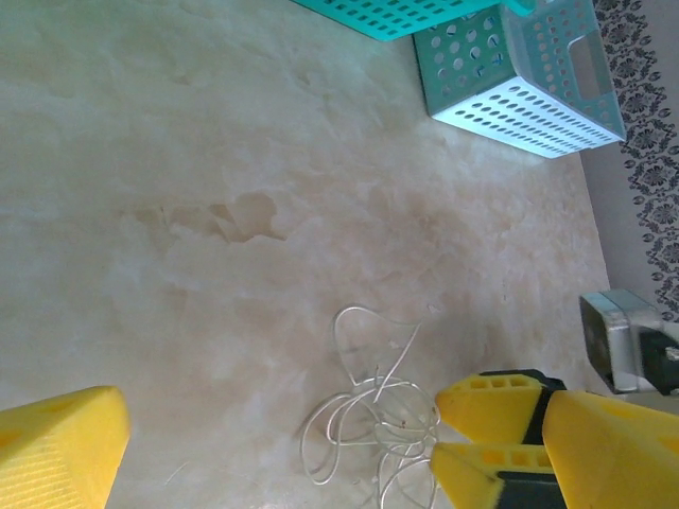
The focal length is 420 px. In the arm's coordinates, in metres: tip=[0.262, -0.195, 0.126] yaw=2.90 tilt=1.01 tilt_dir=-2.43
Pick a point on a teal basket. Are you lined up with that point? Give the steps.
Teal basket: pixel (385, 20)
Going straight down, the gripper lands at: (152, 399)
Offset right in the image: about 0.113 m
Offset up in the image: about 0.255 m
Image right, in the arm's axes = (cos(yaw), sin(yaw)) = (cos(2.90), sin(2.90)) = (-0.971, 0.239)
Image up, in the arm's axes = (-sin(yaw), cos(yaw)) = (-0.239, -0.971)
Move = offset right * image right + offset up * image up = 0.113 * (-0.971, 0.239) + 0.255 * (-0.239, -0.971) = (-0.171, -0.221) m
Goal = tip + move = (0.262, -0.195) + (-0.171, -0.221) = (0.091, -0.416) m
Distance to move = sqrt((-0.171)^2 + (-0.221)^2) = 0.279 m
Lined up (within 0.02 m)? 0.279 >= 0.02, so no
